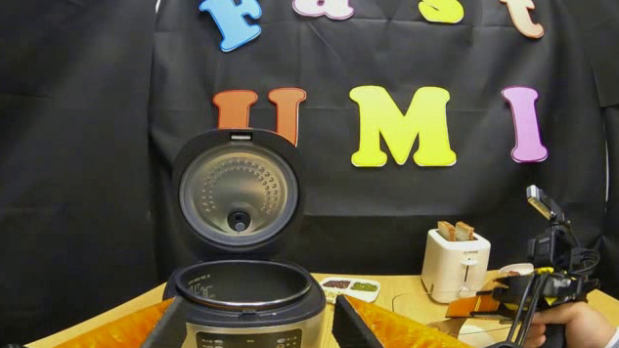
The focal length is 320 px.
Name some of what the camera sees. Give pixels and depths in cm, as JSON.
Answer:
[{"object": "white toaster", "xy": [455, 263], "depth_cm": 60.6}]

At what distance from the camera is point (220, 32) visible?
40.51 inches

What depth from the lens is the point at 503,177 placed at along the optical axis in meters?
0.913

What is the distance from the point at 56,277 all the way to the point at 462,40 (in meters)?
1.626

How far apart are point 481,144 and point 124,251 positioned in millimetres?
1270

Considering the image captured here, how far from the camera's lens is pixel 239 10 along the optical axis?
40.14 inches

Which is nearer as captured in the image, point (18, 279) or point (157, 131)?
point (18, 279)

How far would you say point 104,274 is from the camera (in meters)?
0.806

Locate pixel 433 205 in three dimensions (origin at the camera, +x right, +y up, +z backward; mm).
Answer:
(402, -117, -946)

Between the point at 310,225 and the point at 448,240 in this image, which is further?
the point at 310,225

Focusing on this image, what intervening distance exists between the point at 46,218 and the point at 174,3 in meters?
1.056

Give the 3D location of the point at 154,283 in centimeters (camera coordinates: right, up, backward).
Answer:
(-57.1, -48.0, -100.2)

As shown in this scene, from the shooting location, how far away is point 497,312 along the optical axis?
256mm

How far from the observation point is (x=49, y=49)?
60.6 cm

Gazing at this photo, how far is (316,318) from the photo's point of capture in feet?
1.125

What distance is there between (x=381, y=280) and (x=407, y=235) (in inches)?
8.12

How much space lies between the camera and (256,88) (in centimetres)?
101.3

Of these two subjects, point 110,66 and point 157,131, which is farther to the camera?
point 157,131
